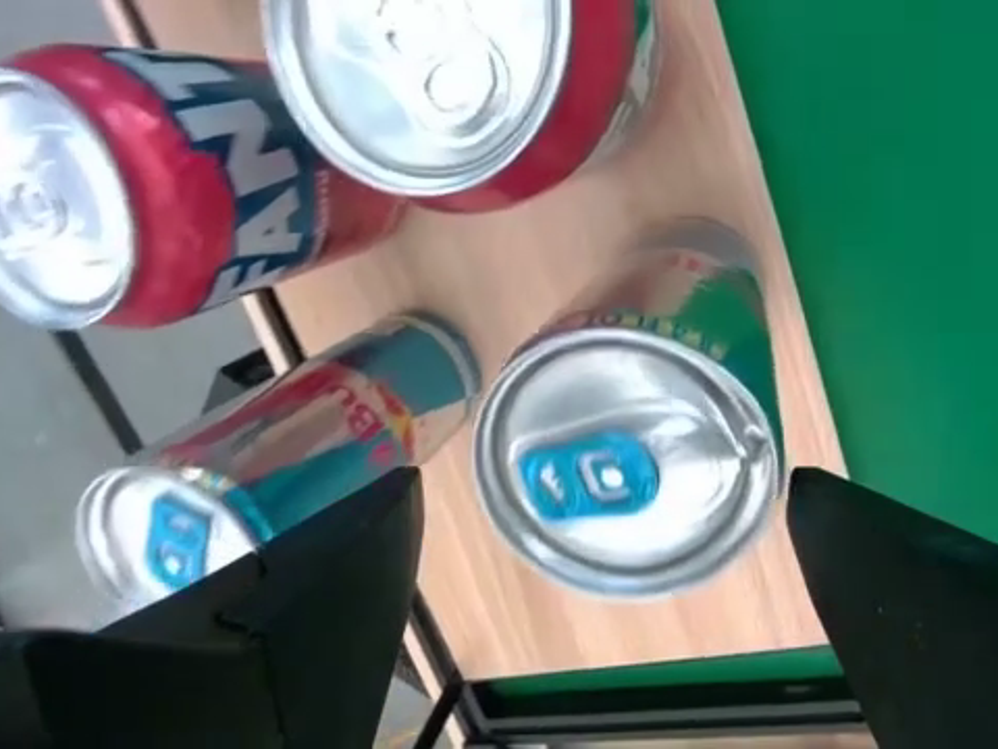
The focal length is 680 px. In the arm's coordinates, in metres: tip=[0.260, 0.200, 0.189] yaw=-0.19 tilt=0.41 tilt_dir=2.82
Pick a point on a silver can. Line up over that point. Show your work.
Silver can: pixel (628, 456)
Going straight down, the gripper lands at: (652, 440)
Error right in the picture ≈ -0.005 m
Error up in the picture ≈ -0.005 m
Picture right, in the arm's axes = (cos(yaw), sin(yaw)) = (cos(-0.19), sin(-0.19)) = (0.982, -0.189)
Picture up, in the arm's axes = (-sin(yaw), cos(yaw)) = (0.189, 0.982)
Move = error right × picture right + error up × picture up = -0.005 × (0.982, -0.189) + (-0.005) × (0.189, 0.982) = (-0.006, -0.004) m
New position = tip + move = (0.260, 0.200) + (-0.006, -0.004) = (0.254, 0.196) m
Distance to move = √((-0.006)² + (-0.004)²) = 0.007 m
Lined up already (within 0.02 m)? 0.007 < 0.02, so yes
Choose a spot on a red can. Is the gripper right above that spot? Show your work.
Red can: pixel (134, 190)
Going straight down, the gripper lands at: (652, 440)
Error right in the picture ≈ -0.112 m
Error up in the picture ≈ 0.048 m
Picture right, in the arm's axes = (cos(yaw), sin(yaw)) = (cos(-0.19), sin(-0.19)) = (0.982, -0.189)
Picture up, in the arm's axes = (-sin(yaw), cos(yaw)) = (0.189, 0.982)
Move = error right × picture right + error up × picture up = -0.112 × (0.982, -0.189) + 0.048 × (0.189, 0.982) = (-0.101, 0.068) m
New position = tip + move = (0.260, 0.200) + (-0.101, 0.068) = (0.159, 0.268) m
Distance to move = √((-0.101)² + 0.068²) = 0.122 m
Lined up (within 0.02 m)? 0.122 ≥ 0.02, so no
